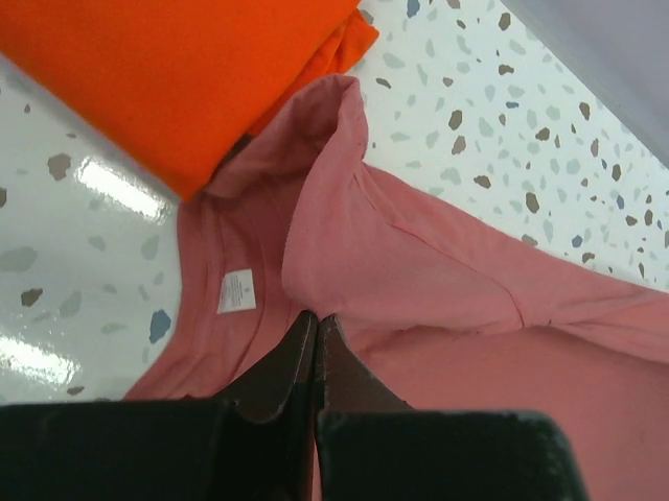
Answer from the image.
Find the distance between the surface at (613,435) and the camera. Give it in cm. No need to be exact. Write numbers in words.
Forty-two centimetres.
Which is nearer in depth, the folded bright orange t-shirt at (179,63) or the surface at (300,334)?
The surface at (300,334).
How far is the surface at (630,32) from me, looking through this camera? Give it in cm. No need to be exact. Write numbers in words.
Thirty-nine centimetres.
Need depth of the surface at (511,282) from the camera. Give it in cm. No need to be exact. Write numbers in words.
Thirty-five centimetres.
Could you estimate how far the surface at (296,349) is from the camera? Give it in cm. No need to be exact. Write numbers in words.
Ten centimetres.
